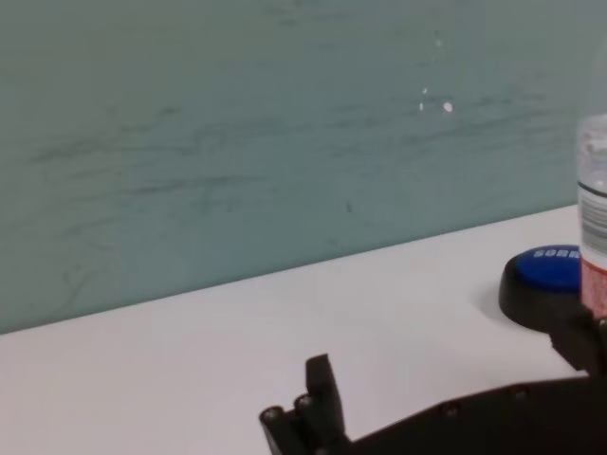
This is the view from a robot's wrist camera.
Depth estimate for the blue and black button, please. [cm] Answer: 37.6 cm from the camera.
